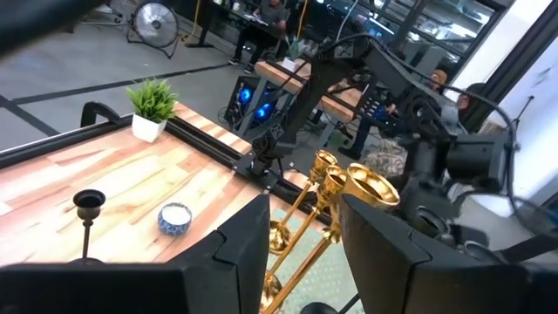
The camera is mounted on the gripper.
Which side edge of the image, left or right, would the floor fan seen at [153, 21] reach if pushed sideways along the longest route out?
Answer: right
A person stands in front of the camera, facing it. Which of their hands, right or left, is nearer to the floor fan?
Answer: right
